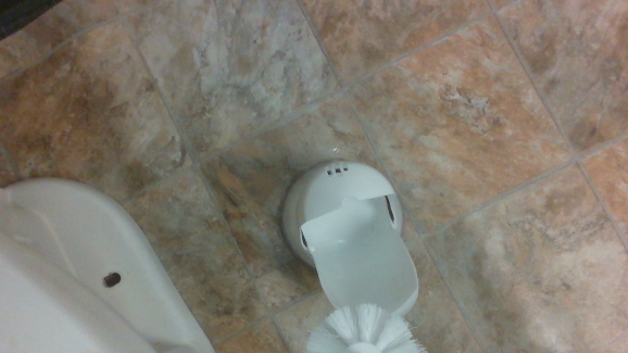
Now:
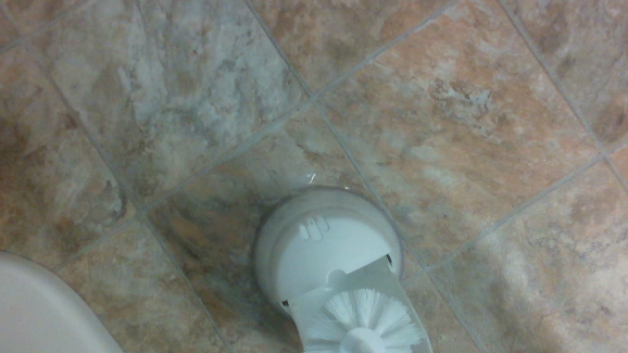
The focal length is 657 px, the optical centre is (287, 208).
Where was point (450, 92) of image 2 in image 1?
[456, 96]
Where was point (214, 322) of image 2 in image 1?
[244, 258]
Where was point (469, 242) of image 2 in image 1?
[459, 217]
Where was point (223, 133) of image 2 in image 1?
[269, 108]
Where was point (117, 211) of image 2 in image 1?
[177, 161]
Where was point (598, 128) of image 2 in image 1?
[573, 137]
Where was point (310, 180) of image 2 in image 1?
[335, 154]
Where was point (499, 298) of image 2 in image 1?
[479, 265]
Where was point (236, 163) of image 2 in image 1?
[277, 133]
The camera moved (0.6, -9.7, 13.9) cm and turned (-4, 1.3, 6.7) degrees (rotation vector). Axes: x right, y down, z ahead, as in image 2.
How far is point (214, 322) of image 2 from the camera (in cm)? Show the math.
Match in image 1: (244, 258)
Lens distortion: small
Without the rotation = (244, 258) rotated by (4, -1.3, -6.7) degrees = (233, 218)
Shift in y = 218 - 322 = -104 px
Pixels from centre = 218 - 208 = 10 px
Depth = (focal length * move down - pixels from centre * move ahead) / shift = (657 * (-9.7) - 10 * 13.9) / (-104) = (-6372.9 - 139) / (-104) = -6511.9 / (-104) = 62.6 cm
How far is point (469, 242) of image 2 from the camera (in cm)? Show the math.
Match in image 1: (459, 217)
Lens distortion: small
Without the rotation = (459, 217) rotated by (4, -1.3, -6.7) degrees = (441, 152)
Shift in y = 152 - 242 = -90 px
Pixels from centre = 152 - 208 = -56 px
Depth = (focal length * move down - pixels from centre * move ahead) / shift = (657 * (-9.7) - (-56) * 13.9) / (-90) = (-6372.9 - (-778.4)) / (-90) = -5594.5 / (-90) = 62.2 cm
